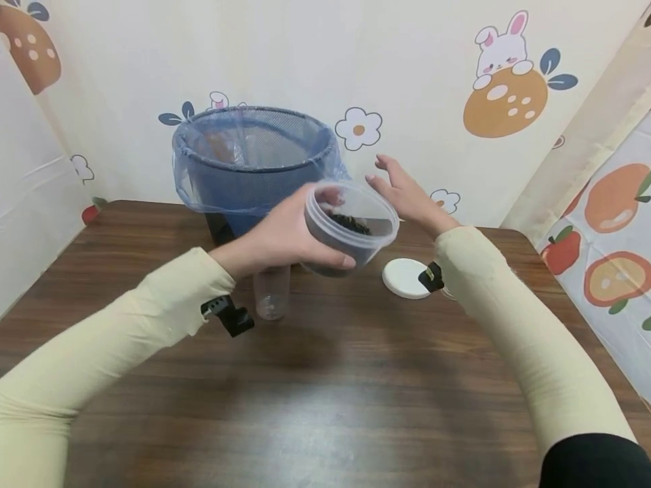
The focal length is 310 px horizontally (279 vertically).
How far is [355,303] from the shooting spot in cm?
57.5

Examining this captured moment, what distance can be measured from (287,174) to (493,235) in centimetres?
59.0

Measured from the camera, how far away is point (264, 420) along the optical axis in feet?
1.356

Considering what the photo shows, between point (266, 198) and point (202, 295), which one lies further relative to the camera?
point (266, 198)

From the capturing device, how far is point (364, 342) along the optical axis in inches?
20.08

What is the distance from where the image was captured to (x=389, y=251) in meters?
0.690

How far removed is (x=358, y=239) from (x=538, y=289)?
54.0 cm

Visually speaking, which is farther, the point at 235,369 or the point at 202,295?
the point at 235,369

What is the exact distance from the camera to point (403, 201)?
1.340ft

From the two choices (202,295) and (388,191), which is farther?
(388,191)

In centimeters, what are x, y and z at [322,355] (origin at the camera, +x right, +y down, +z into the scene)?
(-0.5, 19.0, 48.3)

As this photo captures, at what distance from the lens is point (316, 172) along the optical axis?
444 millimetres

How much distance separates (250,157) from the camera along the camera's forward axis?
0.599 metres

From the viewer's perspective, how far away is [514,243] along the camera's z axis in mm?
765

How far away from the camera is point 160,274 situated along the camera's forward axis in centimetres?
27.0

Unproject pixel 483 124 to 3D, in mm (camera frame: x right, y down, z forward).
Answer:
(293, -246, 597)

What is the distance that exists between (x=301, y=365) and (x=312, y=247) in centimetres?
26.6

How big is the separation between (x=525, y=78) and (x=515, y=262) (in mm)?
405

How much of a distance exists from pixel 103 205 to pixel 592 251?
101.0cm

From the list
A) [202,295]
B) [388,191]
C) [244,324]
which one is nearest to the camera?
[202,295]

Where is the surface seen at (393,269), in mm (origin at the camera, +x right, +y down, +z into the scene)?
(134, 55, 626)

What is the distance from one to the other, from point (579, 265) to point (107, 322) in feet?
2.532

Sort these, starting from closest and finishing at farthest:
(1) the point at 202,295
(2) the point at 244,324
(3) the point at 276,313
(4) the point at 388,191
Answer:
(1) the point at 202,295, (2) the point at 244,324, (4) the point at 388,191, (3) the point at 276,313
